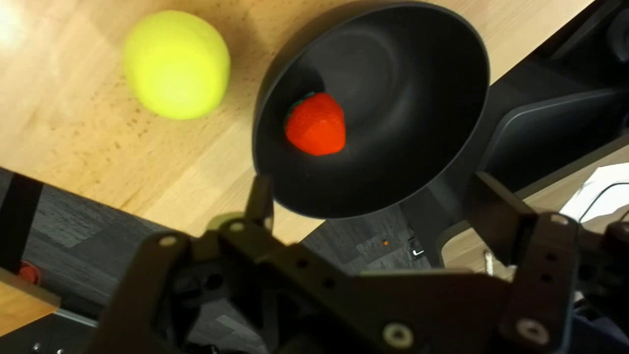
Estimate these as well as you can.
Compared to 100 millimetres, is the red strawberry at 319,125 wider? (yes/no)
no

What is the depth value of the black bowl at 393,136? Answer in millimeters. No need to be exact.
about 322 millimetres

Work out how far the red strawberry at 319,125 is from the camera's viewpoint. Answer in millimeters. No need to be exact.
about 254 millimetres

